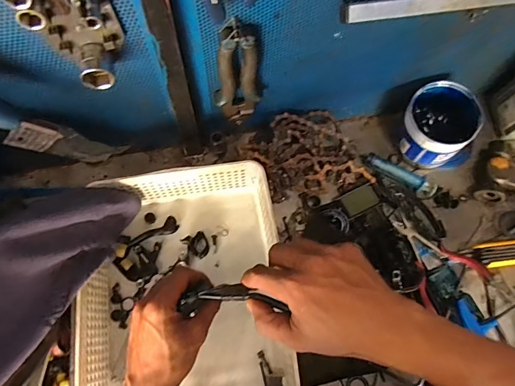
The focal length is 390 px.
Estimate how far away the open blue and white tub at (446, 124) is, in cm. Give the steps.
Edge pixels: (440, 80), (440, 167)
Actual size across the line of sight: about 13.5 cm
Size in the image = 167 - 80 = 87 px
Distance = focal length * actual size / size in the image = 390 * 13.5 / 87 = 60.5 cm
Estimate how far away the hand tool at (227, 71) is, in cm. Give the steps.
Edge pixels: (237, 19), (230, 120)
Actual size across the line of sight: about 12.7 cm
Size in the image = sqrt((237 - 230)^2 + (120 - 19)^2) = 101 px
Distance = focal length * actual size / size in the image = 390 * 12.7 / 101 = 49.0 cm
